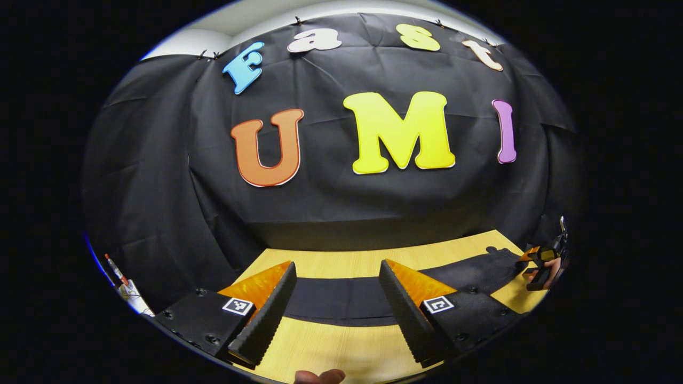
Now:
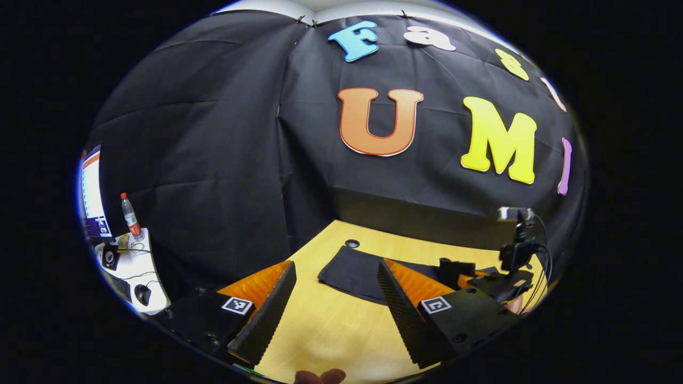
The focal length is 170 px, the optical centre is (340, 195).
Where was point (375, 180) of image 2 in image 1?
[279, 208]
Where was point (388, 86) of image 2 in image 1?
[271, 111]
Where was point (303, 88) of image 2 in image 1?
[204, 133]
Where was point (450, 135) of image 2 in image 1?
[336, 145]
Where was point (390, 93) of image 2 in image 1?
[273, 118]
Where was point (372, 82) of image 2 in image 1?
[257, 111]
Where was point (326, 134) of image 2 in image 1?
[228, 174]
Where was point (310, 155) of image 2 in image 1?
[222, 196]
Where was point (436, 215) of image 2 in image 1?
[348, 227]
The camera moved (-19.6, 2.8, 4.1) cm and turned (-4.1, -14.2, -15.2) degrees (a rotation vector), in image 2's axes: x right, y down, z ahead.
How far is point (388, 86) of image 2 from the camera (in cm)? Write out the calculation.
Match in image 1: (271, 111)
Lens distortion: too large to triangulate
Depth ≈ 47.2 cm
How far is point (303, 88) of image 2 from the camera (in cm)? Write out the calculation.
Match in image 1: (204, 133)
Lens distortion: too large to triangulate
Depth ≈ 56.7 cm
